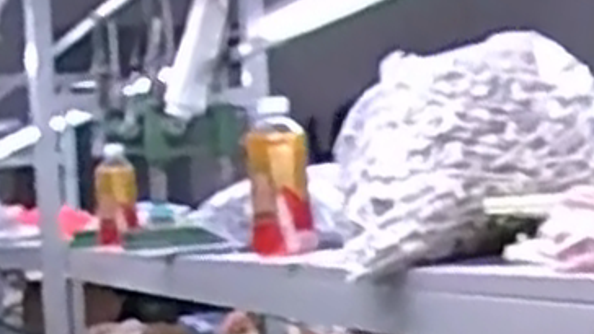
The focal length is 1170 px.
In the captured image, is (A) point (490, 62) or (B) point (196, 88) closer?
(A) point (490, 62)

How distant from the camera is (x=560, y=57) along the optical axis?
1.04m

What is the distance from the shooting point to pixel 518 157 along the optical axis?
962 millimetres

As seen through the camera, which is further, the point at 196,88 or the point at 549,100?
the point at 196,88

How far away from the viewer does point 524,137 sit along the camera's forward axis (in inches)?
38.04

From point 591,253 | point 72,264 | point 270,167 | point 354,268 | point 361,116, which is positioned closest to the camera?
point 591,253

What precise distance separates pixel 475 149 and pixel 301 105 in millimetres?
1307

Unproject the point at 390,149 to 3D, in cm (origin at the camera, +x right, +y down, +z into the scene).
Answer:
(7.8, -1.5, 97.4)

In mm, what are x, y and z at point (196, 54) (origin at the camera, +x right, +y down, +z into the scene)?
(-151, -169, 1767)

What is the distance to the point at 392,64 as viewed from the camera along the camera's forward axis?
1.15 metres

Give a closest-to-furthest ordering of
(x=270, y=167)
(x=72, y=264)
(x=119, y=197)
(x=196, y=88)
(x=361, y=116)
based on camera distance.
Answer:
(x=361, y=116) → (x=270, y=167) → (x=196, y=88) → (x=119, y=197) → (x=72, y=264)

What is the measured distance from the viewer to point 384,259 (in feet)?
3.10

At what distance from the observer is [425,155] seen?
0.97m

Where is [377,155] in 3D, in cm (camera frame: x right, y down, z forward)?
(6.7, -0.9, 97.2)

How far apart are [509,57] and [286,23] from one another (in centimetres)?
138.4

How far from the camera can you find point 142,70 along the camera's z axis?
2054 mm

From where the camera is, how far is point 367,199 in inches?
38.34

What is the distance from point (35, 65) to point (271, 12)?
510 millimetres

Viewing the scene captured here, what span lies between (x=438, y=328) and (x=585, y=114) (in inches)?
8.71

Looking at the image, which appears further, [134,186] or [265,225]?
[134,186]

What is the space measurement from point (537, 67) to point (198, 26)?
88.4cm

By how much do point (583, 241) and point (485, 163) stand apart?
0.713 feet

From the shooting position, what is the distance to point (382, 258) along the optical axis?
94.6cm
